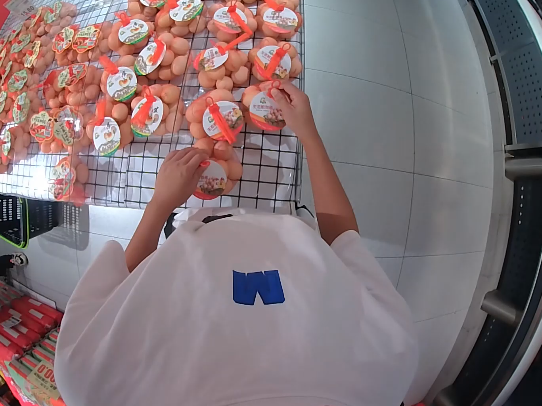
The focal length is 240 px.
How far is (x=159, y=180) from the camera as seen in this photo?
0.42 meters

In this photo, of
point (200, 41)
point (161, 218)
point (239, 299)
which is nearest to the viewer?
point (239, 299)

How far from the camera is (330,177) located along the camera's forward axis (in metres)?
0.44

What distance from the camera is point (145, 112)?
17.89 inches

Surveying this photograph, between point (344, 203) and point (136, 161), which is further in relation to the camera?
point (136, 161)

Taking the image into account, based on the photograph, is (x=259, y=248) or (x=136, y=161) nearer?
(x=259, y=248)

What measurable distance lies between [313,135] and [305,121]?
0.097 feet

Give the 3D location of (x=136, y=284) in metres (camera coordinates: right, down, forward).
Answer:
(-0.129, 0.081, 0.201)

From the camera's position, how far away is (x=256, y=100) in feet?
1.45

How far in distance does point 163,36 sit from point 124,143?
0.937ft

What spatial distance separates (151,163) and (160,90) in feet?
0.60

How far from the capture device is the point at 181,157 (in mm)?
427

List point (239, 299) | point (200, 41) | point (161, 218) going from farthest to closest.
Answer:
1. point (200, 41)
2. point (161, 218)
3. point (239, 299)

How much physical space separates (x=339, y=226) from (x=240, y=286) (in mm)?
242

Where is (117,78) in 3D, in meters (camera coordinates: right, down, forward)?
(-0.364, -0.299, 0.440)

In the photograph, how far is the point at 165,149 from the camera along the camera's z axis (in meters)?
0.54

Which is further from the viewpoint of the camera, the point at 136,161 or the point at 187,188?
the point at 136,161

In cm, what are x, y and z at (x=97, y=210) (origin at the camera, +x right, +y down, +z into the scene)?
(-116.6, 6.3, 133.8)

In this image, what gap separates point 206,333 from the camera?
178 mm

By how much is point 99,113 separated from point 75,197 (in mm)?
259

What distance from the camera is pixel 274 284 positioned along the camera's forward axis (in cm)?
25.0

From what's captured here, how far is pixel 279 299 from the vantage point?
23.3cm

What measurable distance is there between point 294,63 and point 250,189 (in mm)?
319
